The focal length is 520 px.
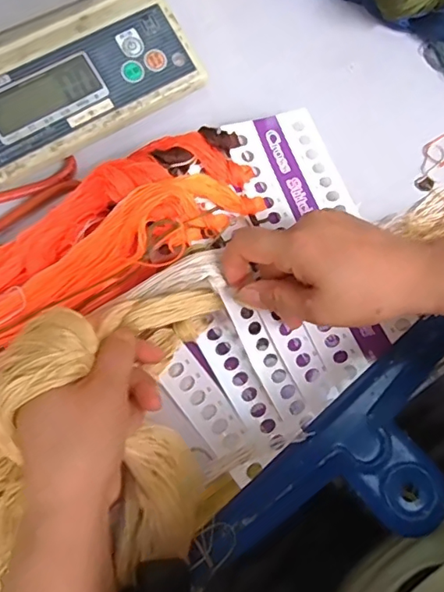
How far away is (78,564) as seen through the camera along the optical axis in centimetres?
29.4

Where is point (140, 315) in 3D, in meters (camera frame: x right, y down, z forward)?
(-0.054, 0.012, 0.379)

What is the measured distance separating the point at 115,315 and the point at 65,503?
125 millimetres

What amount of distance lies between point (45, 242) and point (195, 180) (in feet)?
0.41

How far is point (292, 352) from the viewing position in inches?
15.62

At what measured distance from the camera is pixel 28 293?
1.354ft

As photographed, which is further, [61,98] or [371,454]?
[61,98]

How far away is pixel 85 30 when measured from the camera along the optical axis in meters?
0.45

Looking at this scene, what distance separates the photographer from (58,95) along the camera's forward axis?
455mm

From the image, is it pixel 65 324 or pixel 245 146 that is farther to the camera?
pixel 245 146

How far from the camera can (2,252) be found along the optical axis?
1.392 ft

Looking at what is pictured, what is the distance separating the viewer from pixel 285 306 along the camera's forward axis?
0.35 m

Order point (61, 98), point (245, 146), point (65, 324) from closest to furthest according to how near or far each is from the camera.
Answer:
point (65, 324) → point (245, 146) → point (61, 98)

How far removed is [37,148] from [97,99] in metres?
0.07

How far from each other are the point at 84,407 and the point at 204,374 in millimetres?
110

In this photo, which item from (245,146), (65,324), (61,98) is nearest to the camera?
(65,324)

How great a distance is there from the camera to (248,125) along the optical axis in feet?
1.37

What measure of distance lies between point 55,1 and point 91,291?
0.729 ft

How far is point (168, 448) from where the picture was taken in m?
0.37

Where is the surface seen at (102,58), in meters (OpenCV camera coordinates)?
(-0.099, -0.206, 0.454)

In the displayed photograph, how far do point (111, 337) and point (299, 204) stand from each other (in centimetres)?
17.7

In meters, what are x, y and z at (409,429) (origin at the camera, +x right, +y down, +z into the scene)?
(0.176, 0.122, 0.474)
